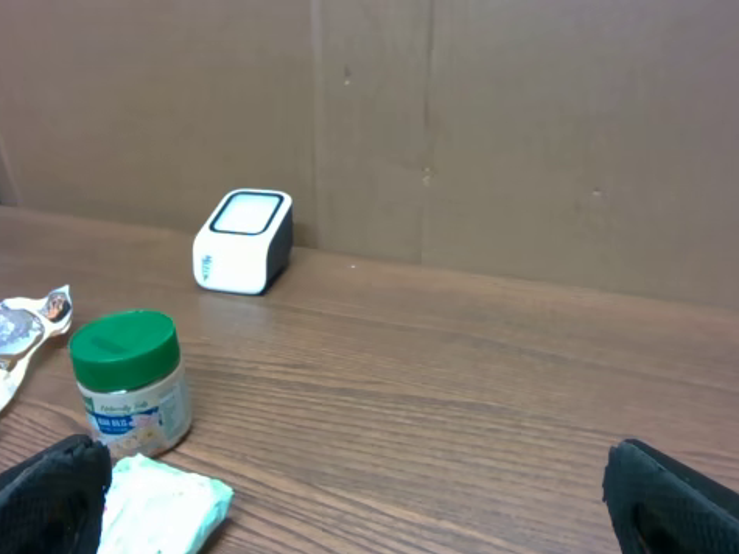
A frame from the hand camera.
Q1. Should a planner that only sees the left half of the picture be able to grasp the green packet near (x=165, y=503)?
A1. Yes

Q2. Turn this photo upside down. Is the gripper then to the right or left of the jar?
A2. Left

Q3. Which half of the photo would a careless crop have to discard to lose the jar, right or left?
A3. Left

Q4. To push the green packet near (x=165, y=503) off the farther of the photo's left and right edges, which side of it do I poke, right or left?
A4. Left

